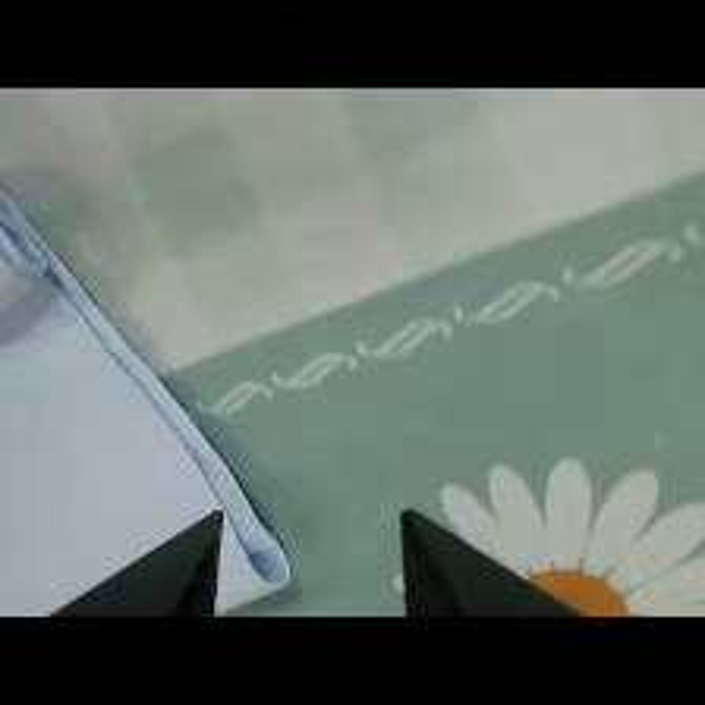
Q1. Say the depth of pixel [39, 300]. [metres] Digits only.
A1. 0.309

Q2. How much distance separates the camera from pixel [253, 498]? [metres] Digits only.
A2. 0.306

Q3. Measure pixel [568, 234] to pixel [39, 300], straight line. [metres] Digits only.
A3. 0.213

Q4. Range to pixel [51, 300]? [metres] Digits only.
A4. 0.308

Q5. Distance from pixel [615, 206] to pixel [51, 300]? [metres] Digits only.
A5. 0.222

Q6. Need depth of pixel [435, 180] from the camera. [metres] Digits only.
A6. 0.247

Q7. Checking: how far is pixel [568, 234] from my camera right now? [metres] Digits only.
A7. 0.237

